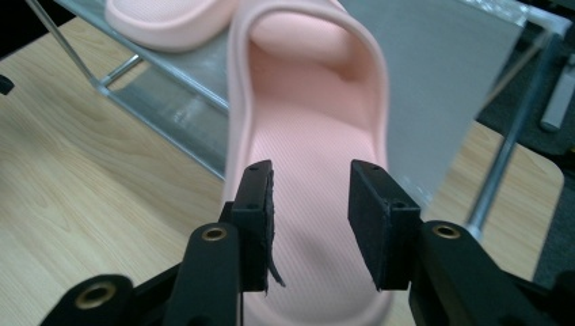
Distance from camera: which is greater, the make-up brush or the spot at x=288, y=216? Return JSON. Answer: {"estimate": null}
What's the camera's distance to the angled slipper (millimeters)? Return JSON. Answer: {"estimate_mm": 177}
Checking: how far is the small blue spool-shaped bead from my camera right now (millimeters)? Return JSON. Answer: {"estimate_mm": null}
